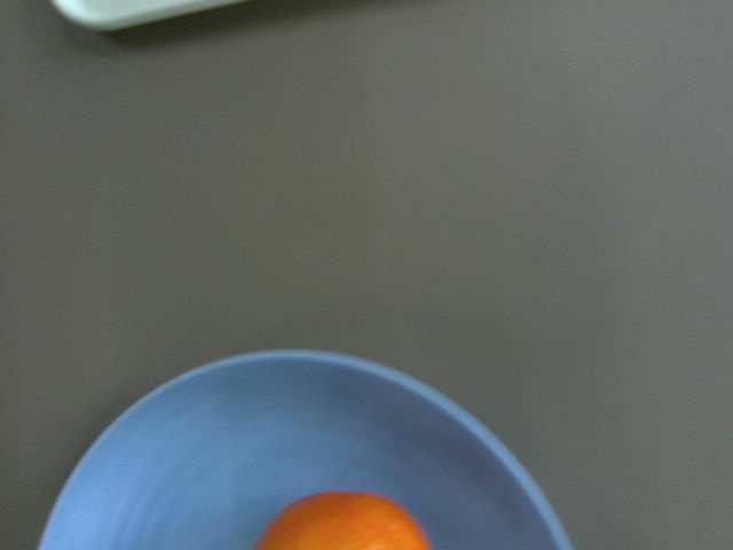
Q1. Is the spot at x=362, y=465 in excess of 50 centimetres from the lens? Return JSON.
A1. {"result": false}

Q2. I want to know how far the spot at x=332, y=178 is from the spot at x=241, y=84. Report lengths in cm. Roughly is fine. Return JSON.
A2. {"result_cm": 6}

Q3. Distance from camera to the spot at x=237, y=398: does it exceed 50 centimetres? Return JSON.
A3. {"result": false}

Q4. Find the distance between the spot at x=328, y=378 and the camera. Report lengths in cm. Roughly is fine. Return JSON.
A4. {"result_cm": 22}

